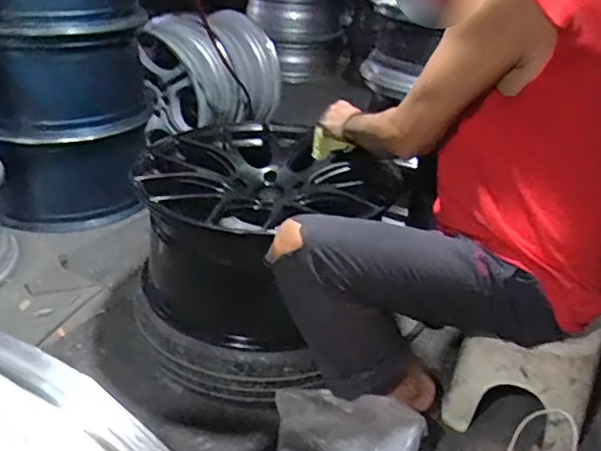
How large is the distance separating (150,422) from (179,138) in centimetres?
55.9

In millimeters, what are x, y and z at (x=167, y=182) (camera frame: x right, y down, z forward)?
(-245, -79, 1099)

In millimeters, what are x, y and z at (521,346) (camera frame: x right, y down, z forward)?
(352, 193, 933)

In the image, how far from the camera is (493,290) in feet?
2.803

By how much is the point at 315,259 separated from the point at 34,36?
98.0 centimetres

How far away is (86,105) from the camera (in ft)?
4.888

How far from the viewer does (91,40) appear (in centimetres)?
146.9

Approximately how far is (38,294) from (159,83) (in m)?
0.733

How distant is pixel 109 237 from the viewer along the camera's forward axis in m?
1.528

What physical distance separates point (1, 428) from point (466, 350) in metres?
0.808

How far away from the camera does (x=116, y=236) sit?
153.1 centimetres

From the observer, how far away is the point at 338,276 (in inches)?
32.50

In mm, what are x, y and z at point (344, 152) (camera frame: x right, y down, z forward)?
(88, -144, 1169)

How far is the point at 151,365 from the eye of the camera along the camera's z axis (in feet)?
3.864

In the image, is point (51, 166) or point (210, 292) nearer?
point (210, 292)

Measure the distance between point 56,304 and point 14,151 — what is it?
45.4 centimetres

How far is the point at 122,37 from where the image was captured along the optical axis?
152.1 cm

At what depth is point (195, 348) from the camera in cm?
105.2

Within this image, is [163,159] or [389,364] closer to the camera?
[389,364]

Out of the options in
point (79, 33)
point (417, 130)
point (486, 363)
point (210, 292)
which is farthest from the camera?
point (79, 33)

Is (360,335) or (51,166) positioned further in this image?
(51,166)

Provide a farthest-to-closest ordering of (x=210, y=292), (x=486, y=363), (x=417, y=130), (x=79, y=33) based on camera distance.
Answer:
(x=79, y=33), (x=210, y=292), (x=486, y=363), (x=417, y=130)

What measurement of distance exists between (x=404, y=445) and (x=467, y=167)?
1.396 feet
